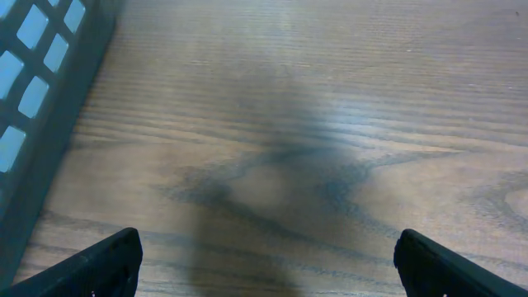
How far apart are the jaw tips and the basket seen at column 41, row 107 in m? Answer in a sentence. Distance from the claw tips to the basket seen at column 41, row 107 is estimated at 0.184 m.
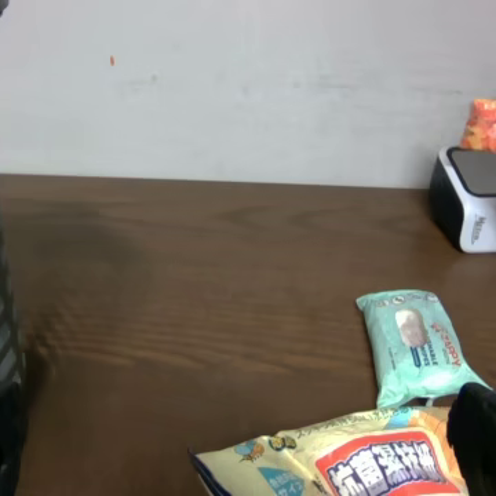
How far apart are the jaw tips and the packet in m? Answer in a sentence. Distance from the claw tips to the packet is estimated at 0.437 m.
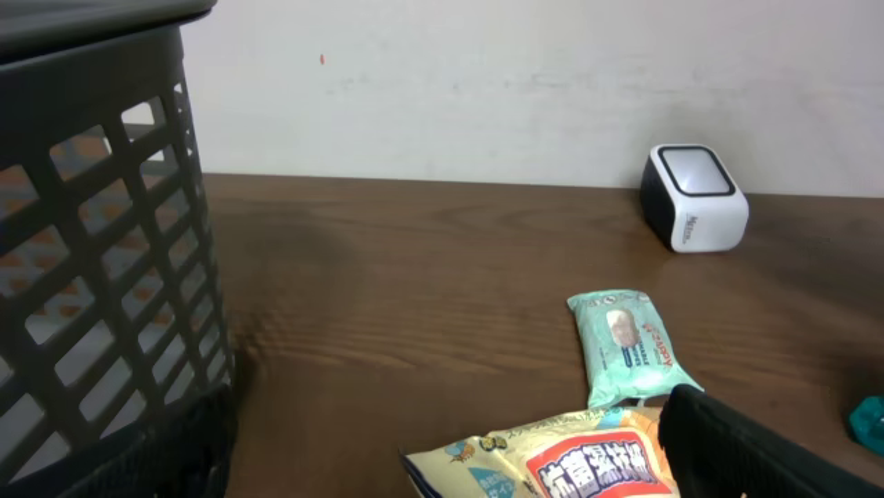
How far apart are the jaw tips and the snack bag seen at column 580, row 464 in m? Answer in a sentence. Distance from the claw tips to the snack bag seen at column 580, row 464 is estimated at 0.213 m.
